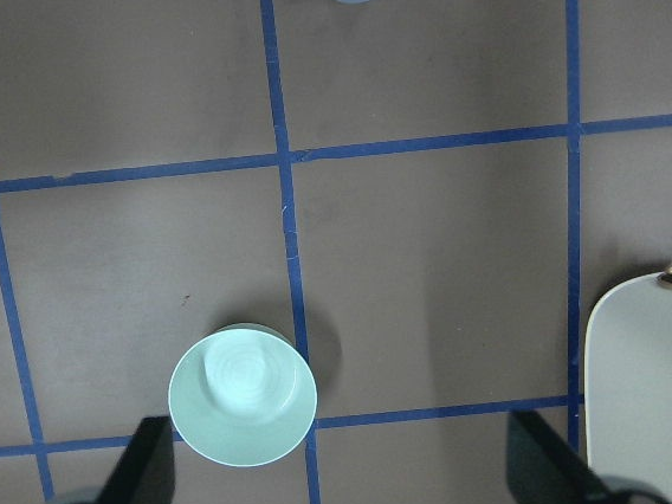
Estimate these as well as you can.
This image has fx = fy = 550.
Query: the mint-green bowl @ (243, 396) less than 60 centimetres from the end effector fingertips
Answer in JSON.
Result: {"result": true}
